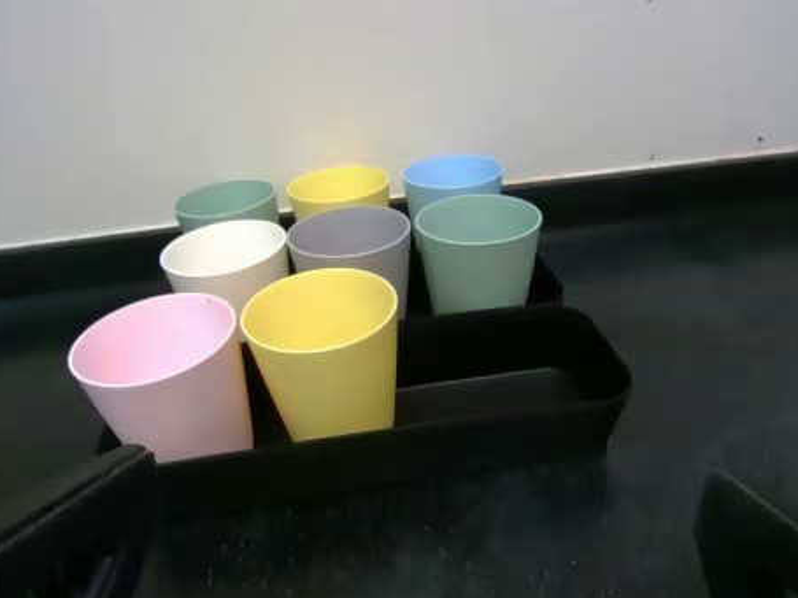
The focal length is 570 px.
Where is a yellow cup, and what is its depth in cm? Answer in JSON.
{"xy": [323, 314], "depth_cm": 30.4}
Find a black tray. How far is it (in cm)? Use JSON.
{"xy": [513, 374], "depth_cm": 35.1}
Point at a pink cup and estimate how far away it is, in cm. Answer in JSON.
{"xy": [155, 360], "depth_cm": 29.7}
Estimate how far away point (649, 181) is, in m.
0.497
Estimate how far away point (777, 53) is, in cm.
46.0
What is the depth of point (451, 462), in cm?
28.1
